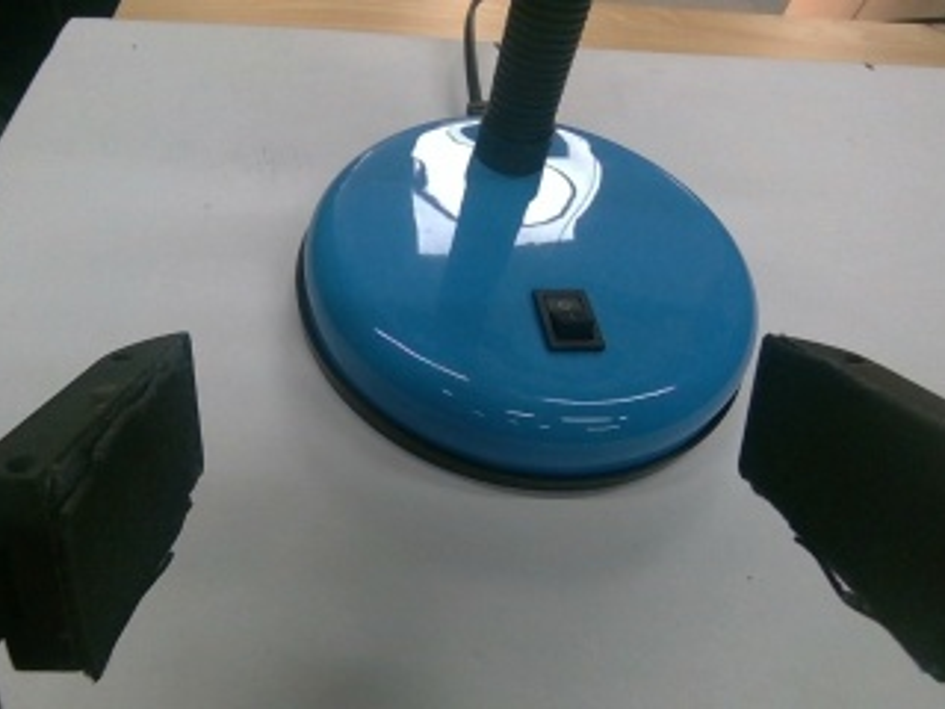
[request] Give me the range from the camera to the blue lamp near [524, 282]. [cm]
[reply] Around 18.3 cm.
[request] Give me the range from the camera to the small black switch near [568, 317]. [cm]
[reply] Around 17.3 cm.
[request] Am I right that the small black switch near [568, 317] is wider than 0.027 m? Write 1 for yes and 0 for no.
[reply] 0
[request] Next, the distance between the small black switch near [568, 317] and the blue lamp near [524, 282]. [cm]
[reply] Somewhere around 1.7 cm.
